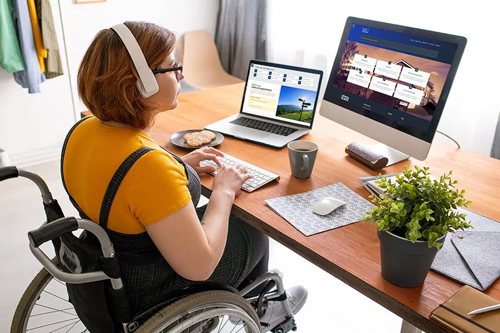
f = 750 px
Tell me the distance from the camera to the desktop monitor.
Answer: I'd estimate 2.44 m.
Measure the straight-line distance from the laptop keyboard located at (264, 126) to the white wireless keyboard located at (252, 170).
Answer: approx 0.39 m
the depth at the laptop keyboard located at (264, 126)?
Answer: 2.71 m.
